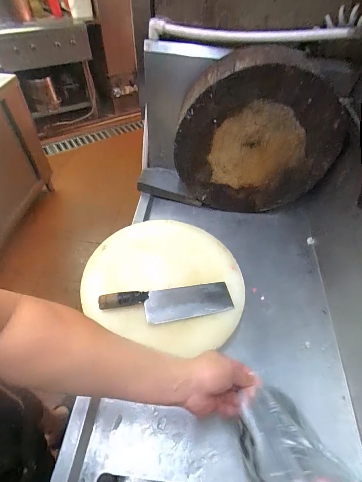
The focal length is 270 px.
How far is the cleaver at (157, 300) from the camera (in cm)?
60.6
